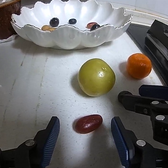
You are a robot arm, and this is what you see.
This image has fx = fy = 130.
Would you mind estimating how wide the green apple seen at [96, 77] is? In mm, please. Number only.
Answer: 45
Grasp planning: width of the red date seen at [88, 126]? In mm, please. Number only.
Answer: 19
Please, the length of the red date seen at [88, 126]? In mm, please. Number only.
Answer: 32
